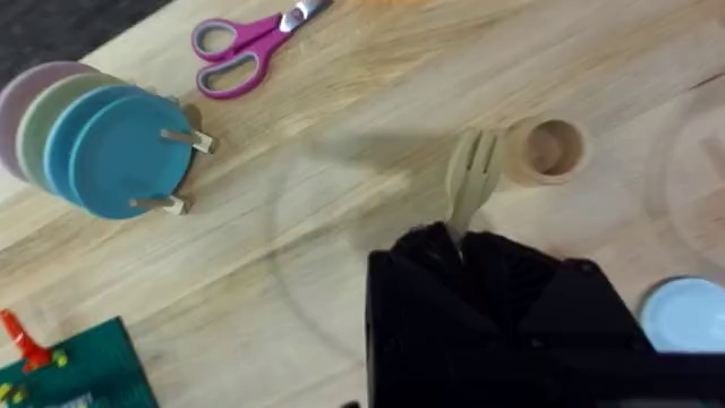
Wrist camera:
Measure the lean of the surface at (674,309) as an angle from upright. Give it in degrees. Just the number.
89
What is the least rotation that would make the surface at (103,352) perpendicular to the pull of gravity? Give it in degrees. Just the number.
2
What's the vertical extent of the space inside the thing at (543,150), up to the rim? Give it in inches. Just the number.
2
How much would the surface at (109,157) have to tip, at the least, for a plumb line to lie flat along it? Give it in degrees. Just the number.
11
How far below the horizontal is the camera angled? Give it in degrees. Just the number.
84
